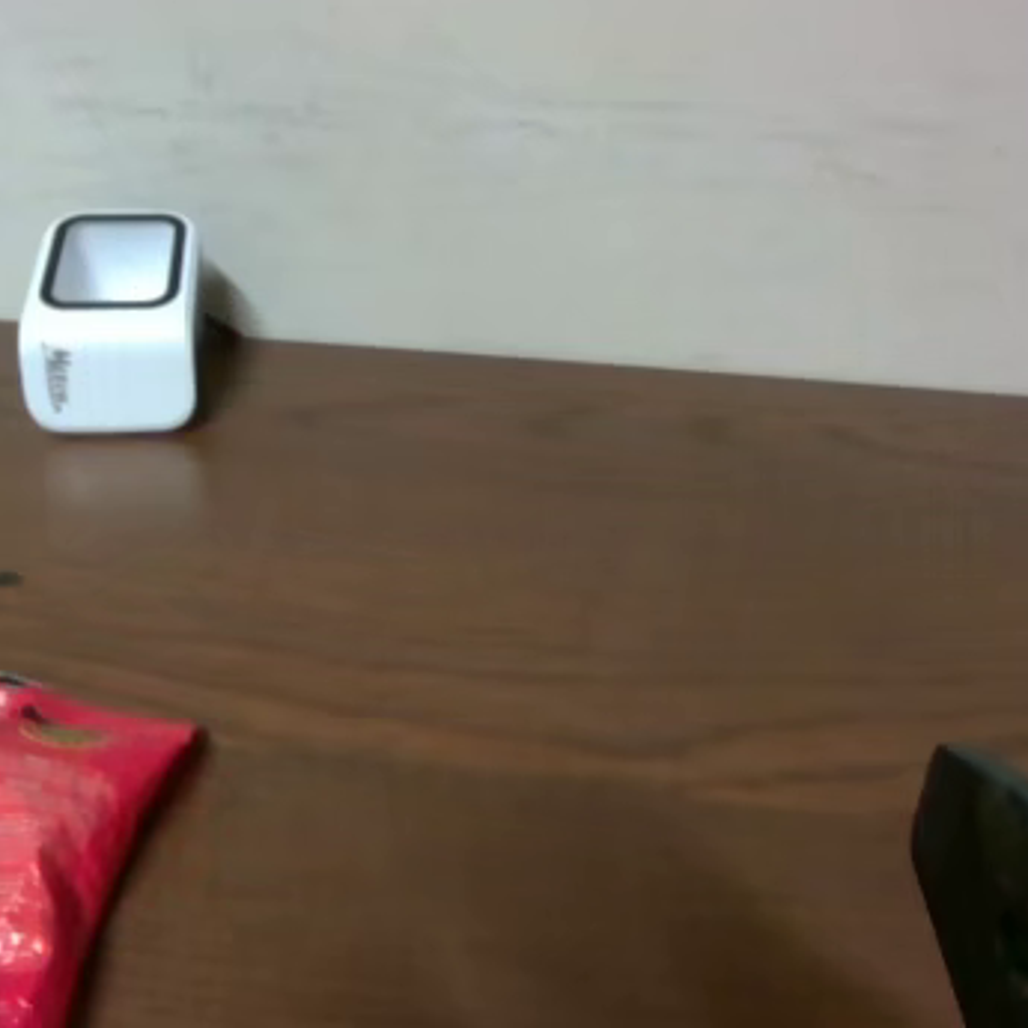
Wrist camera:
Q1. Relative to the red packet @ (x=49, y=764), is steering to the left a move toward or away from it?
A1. Toward

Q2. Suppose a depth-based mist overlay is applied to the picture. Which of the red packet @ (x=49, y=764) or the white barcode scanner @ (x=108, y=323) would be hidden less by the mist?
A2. The red packet

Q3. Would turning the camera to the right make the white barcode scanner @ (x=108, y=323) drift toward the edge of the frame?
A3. Yes

